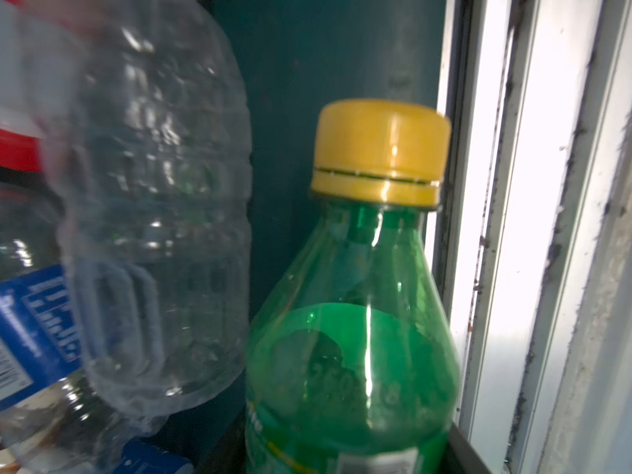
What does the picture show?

Several plastic bottles, including a green one and a clear one, sit beside a metal track or frame.

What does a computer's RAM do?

Temporarily holds data in use

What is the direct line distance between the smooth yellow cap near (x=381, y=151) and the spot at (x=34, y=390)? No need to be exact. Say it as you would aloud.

Fourteen centimetres.

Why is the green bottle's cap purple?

The green bottle's cap is actually yellow, not purple.

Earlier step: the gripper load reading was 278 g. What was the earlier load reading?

The earlier gripper load reading was 278 g.

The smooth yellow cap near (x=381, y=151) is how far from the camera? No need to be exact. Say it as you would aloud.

Six centimetres.

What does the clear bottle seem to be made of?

Clear plastic

